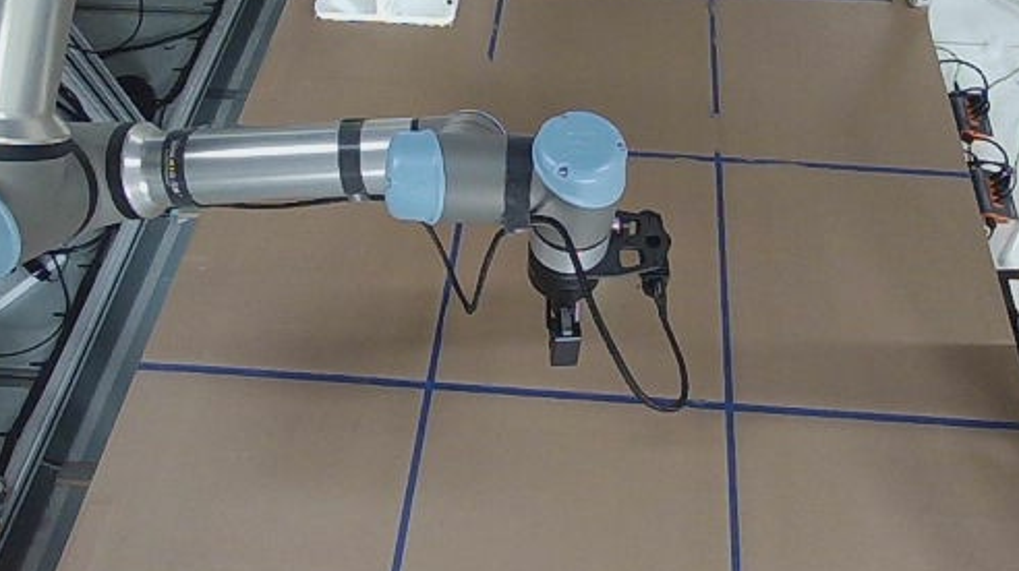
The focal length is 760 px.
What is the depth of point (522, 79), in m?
1.344
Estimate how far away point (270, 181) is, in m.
0.724
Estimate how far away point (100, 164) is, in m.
0.699
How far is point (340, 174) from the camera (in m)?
0.726
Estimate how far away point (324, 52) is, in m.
1.374
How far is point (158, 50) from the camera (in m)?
2.354
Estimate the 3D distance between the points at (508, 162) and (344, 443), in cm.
56.7
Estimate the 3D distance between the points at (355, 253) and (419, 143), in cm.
58.1
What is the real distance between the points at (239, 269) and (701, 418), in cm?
69.2
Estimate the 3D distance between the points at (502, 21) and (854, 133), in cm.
65.2
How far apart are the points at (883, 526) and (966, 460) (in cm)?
14.5
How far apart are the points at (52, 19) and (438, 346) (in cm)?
63.0
